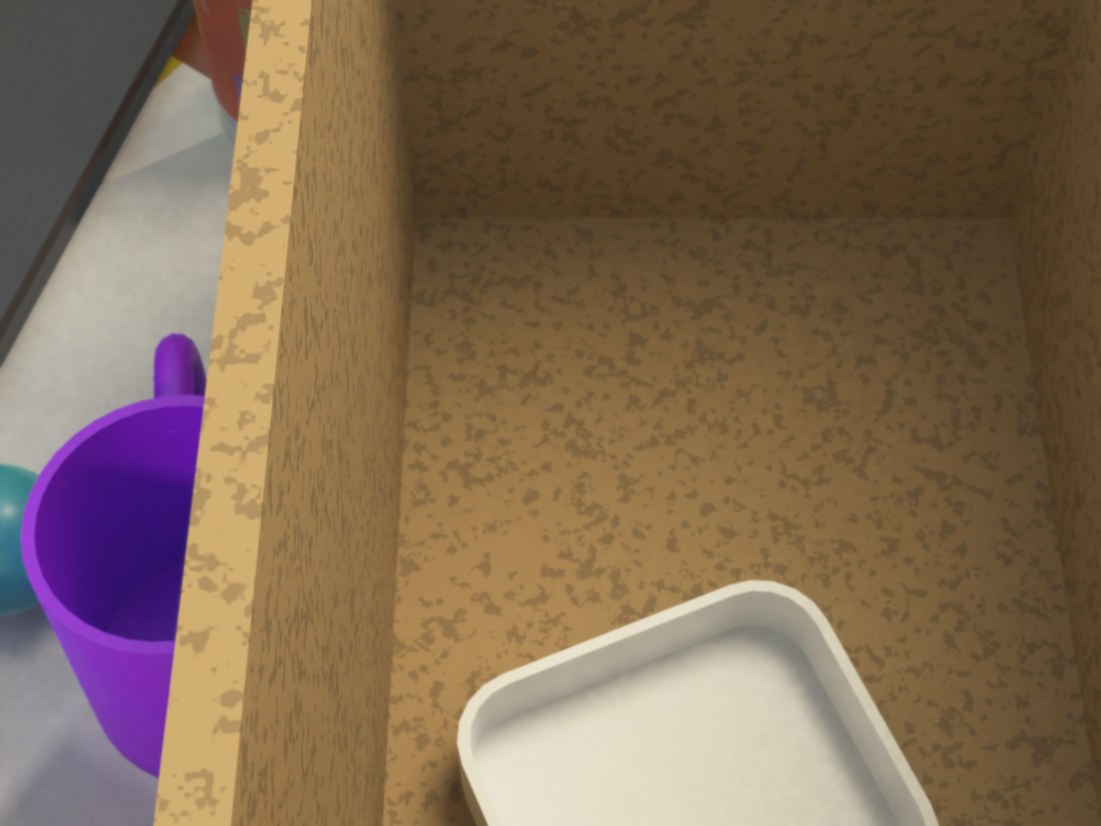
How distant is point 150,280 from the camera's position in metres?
0.582

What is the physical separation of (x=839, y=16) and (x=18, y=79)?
0.259 m

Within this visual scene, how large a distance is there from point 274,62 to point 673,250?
0.264m

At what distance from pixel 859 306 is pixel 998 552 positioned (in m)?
0.088

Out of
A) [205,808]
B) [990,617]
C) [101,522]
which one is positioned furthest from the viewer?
[990,617]

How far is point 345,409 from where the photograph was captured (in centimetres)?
39.9

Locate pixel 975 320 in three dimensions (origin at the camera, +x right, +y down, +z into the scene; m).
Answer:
(0.124, -0.027, 0.570)

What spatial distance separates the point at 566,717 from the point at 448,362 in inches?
4.59

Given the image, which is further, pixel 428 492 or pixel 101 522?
pixel 428 492

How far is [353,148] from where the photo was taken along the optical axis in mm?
413

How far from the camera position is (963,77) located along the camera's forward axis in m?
0.538

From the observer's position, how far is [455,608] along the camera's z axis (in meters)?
0.520

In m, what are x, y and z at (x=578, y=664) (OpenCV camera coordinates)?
(0.007, 0.063, 0.491)

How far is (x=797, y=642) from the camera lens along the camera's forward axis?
0.510 metres

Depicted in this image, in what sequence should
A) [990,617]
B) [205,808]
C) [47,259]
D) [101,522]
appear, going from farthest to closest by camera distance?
[47,259], [990,617], [101,522], [205,808]

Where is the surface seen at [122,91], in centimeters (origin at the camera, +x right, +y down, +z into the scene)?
(-13.3, -10.0, 60.7)

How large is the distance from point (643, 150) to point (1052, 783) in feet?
0.687

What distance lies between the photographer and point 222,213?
1.955 ft

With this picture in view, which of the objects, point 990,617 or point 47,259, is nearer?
point 990,617

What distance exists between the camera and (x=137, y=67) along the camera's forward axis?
2.007ft

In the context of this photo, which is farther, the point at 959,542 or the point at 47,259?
the point at 47,259

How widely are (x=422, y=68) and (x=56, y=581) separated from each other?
0.567 ft

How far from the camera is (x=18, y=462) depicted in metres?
0.548
